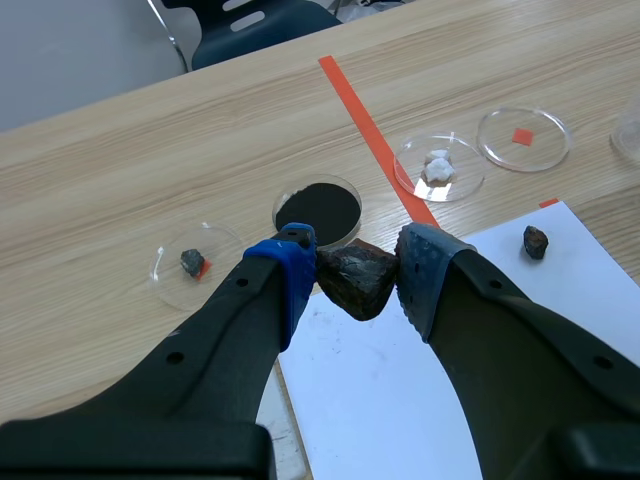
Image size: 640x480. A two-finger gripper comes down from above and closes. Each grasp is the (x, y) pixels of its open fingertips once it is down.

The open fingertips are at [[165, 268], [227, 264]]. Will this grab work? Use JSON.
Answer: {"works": true}

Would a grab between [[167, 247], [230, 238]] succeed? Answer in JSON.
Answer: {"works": false, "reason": "misses"}

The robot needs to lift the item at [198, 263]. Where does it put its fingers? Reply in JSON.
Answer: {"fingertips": [[176, 269], [215, 265]]}

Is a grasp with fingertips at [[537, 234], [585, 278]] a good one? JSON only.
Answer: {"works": false, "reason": "finger_hits_object"}

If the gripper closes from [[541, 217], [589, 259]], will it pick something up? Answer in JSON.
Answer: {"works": false, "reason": "misses"}

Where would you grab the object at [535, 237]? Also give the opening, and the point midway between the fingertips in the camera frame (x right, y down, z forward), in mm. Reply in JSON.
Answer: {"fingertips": [[508, 225], [554, 267]], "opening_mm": 53, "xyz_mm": [183, -1, 346]}

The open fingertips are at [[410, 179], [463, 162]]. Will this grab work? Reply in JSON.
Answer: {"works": true}

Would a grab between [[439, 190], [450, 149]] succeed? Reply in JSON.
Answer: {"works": true}

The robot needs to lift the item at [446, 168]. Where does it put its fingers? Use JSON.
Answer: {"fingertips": [[434, 141], [439, 200]]}

